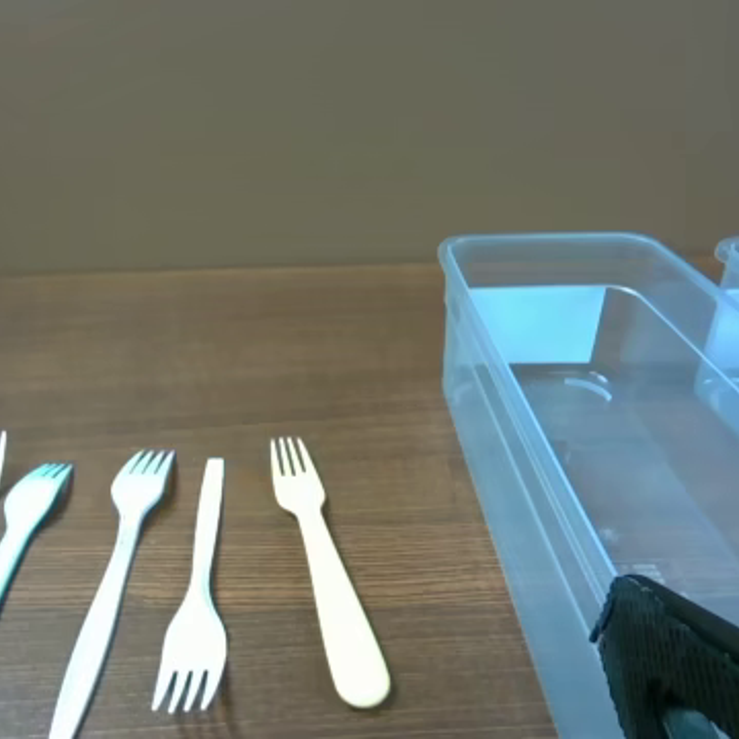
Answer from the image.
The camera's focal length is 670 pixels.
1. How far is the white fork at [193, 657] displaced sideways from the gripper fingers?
1.6 in left
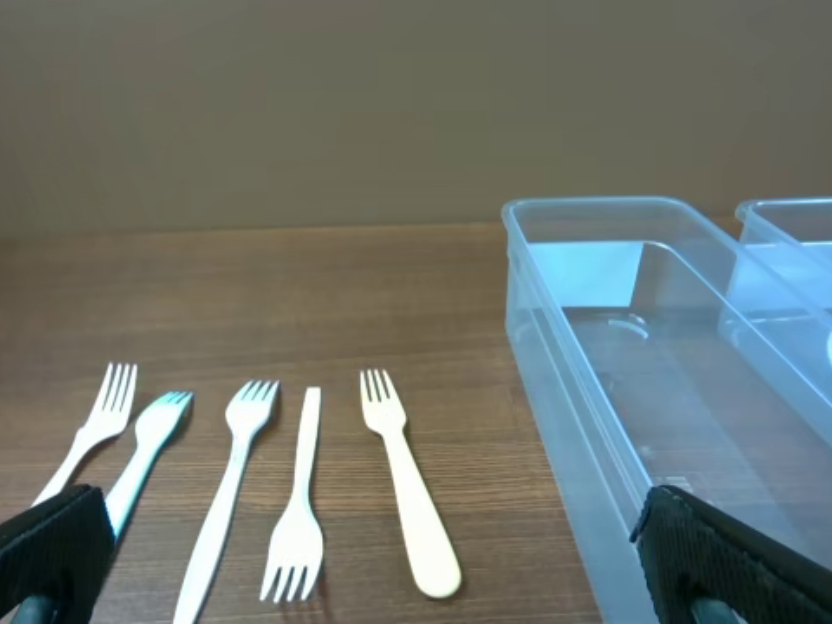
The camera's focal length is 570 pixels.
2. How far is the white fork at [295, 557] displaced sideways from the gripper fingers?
1.6 in left
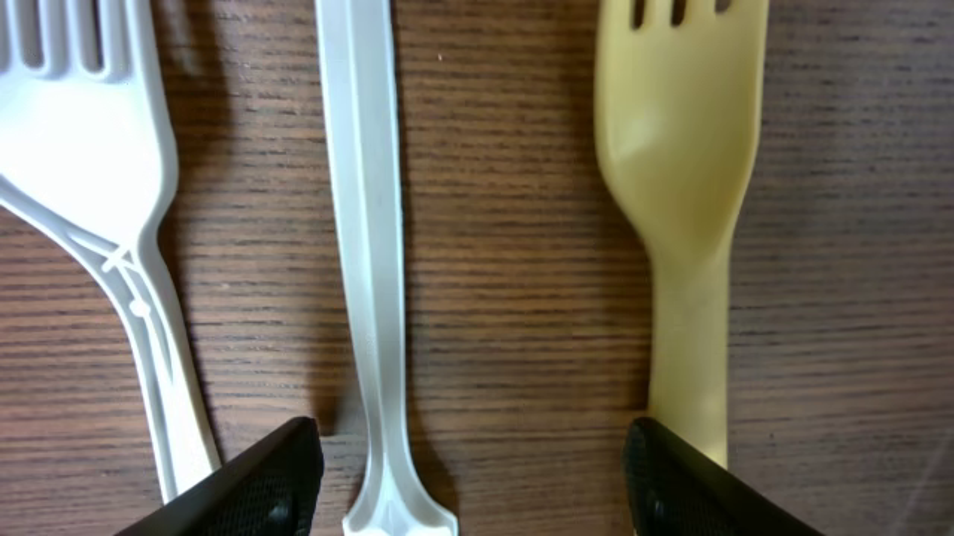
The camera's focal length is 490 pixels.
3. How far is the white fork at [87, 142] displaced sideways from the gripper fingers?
2.1 in left
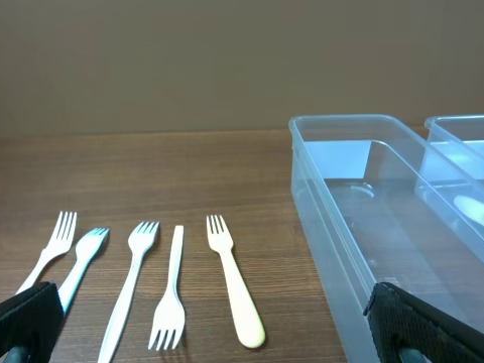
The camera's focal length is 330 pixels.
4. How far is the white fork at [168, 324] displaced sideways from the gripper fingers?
1.6 in left
